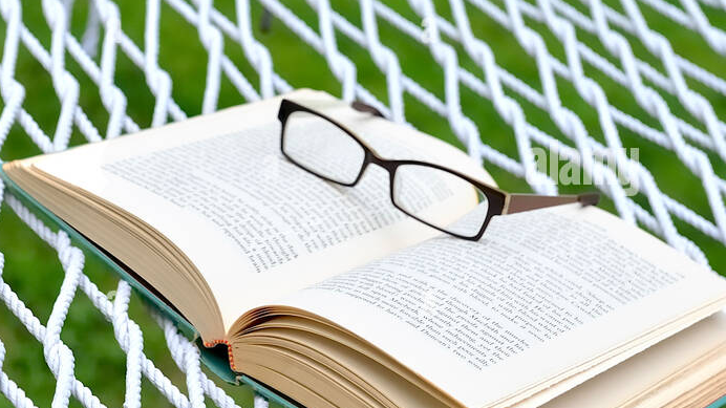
1. If you measured the dark eyeglass frame at (x=392, y=164) with a tape, what would you get along its longest side?
Approximately 0.147 m.
2. Depth reading at the eyeglass temple arm at (x=547, y=201)?
Its depth is about 0.881 m.
3. how far is it the dark eyeglass frame at (x=392, y=164) to the eyeglass temple arm at (x=547, y=201)
My estimate is 0.075 m.
